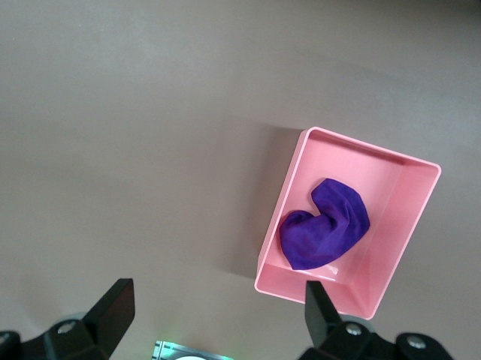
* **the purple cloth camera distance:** 57.8 cm
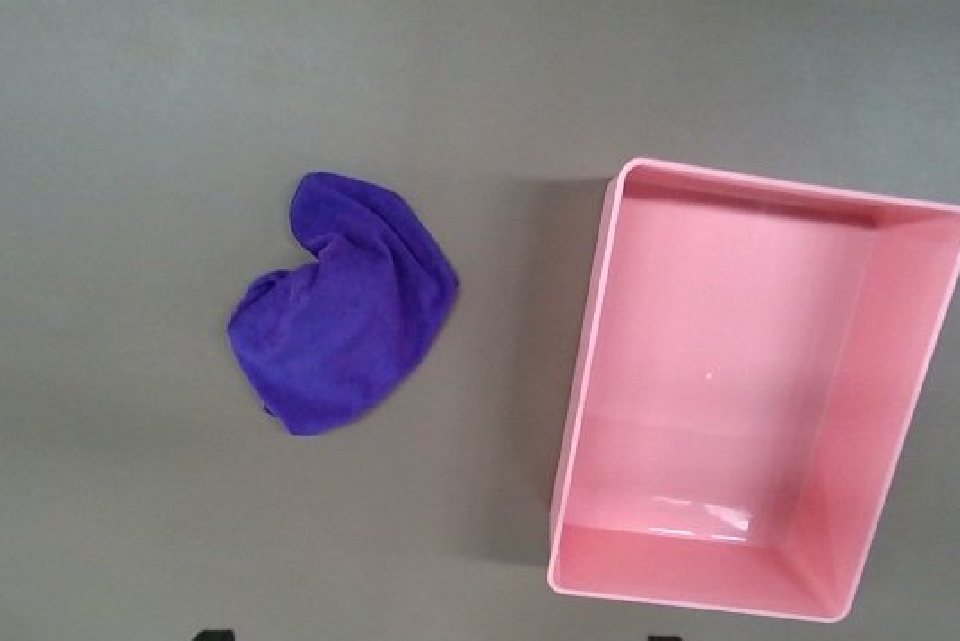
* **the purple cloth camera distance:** 54.5 cm
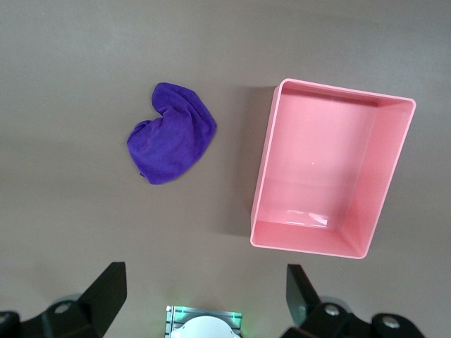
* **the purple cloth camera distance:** 55.1 cm
